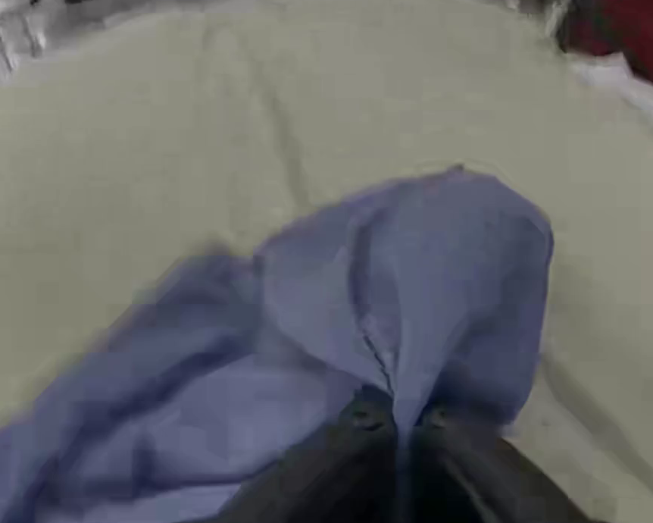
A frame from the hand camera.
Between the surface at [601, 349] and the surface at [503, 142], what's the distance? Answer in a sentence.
I get 22.7 cm.
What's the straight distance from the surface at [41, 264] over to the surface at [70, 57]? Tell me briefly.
About 49.9 cm, straight-line.
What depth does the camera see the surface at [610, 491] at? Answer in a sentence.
It's roughly 18.7 cm from the lens.
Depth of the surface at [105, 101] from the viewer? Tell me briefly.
Estimated at 49.3 cm.
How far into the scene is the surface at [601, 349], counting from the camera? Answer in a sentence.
Its depth is about 24.3 cm.
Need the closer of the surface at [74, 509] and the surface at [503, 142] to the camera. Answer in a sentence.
The nearer one is the surface at [74, 509].
